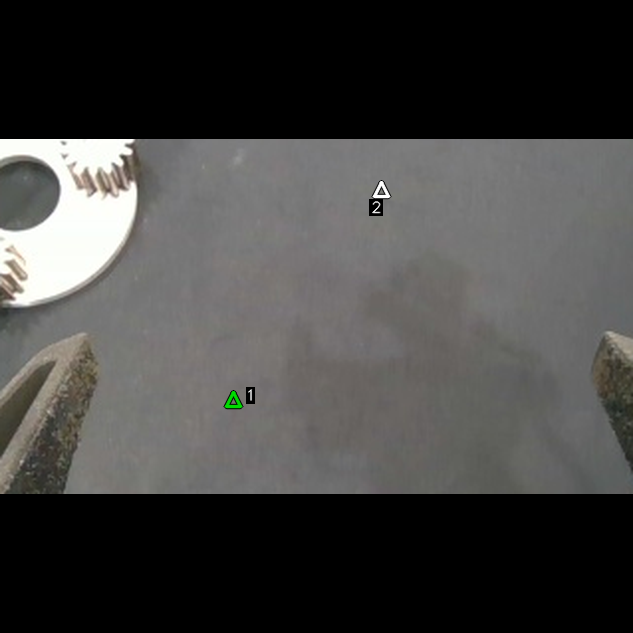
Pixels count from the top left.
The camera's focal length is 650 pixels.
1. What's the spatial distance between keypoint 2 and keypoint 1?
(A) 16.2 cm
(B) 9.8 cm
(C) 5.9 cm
(A)
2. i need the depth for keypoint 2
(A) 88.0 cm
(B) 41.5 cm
(B)
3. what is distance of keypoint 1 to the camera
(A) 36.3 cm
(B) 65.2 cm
(A)
